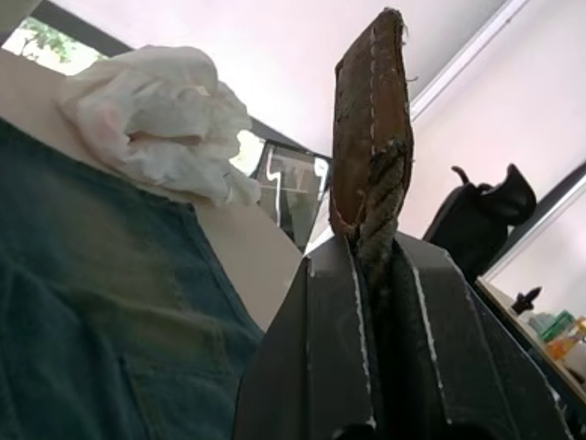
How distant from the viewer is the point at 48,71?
0.590 metres

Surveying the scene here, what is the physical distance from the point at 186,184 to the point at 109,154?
91 millimetres

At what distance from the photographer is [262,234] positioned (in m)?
0.721

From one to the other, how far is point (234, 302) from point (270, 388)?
450 millimetres

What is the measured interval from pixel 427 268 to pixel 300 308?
0.017 meters

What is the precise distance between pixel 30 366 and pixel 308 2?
3.059ft

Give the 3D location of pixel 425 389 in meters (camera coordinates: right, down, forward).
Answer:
(0.014, 0.018, 0.062)

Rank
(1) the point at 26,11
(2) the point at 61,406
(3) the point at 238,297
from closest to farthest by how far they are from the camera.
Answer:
(2) the point at 61,406, (1) the point at 26,11, (3) the point at 238,297

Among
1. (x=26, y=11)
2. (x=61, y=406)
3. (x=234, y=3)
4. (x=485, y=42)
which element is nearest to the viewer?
(x=61, y=406)

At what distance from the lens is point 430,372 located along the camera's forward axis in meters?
0.063

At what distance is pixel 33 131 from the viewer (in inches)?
18.59

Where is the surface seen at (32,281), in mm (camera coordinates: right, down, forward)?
(-135, 31, 310)

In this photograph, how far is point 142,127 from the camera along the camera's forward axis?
0.554 meters

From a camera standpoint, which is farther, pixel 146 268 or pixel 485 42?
pixel 485 42

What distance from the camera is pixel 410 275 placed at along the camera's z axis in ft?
0.249

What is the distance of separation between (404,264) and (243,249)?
0.554m

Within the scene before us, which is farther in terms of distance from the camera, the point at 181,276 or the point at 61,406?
the point at 181,276

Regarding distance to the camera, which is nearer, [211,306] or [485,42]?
[211,306]

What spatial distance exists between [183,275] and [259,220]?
0.283m

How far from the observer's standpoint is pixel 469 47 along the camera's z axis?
152.7 centimetres

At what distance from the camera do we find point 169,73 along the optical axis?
565 mm

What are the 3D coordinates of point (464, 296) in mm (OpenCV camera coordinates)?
(22, 9, 73)

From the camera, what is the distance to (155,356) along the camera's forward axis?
365 millimetres
